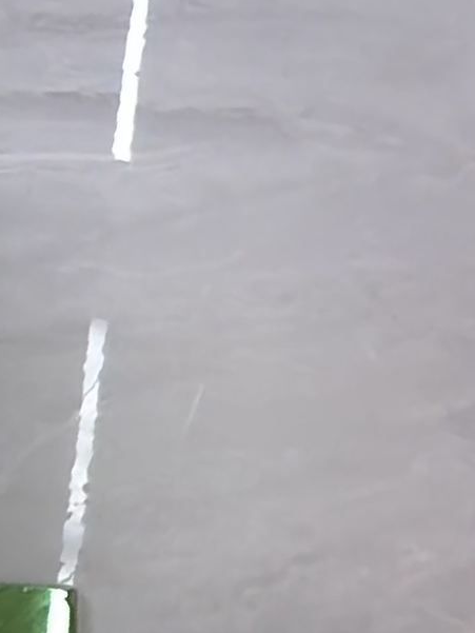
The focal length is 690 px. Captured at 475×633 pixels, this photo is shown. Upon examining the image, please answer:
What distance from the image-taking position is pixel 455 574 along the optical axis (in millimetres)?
167

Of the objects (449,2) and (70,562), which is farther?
(449,2)

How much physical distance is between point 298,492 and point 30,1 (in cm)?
16.3

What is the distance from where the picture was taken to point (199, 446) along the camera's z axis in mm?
173

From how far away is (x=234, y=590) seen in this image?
0.536ft

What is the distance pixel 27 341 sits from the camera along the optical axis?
17.8 centimetres

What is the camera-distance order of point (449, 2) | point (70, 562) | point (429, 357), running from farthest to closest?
point (449, 2)
point (429, 357)
point (70, 562)

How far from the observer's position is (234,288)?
18.5 cm

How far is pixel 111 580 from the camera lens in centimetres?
16.1

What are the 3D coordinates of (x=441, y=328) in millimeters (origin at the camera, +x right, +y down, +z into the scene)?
(53, 3, 185)

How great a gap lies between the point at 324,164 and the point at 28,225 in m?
0.084

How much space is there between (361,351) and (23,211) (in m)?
0.100

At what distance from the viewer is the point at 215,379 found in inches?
7.00

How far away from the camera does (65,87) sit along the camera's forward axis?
0.200 metres

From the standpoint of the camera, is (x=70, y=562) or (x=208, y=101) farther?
(x=208, y=101)

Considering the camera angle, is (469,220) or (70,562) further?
(469,220)

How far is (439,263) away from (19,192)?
0.384ft

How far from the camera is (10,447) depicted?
0.558ft

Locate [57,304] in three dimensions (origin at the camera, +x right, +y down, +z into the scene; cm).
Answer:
(-4.9, -0.3, 18.1)

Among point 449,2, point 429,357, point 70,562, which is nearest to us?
point 70,562

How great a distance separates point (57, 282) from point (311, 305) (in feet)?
0.225

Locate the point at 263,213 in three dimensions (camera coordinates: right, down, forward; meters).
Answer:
(0.007, -0.028, 0.191)

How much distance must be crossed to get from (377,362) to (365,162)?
57mm
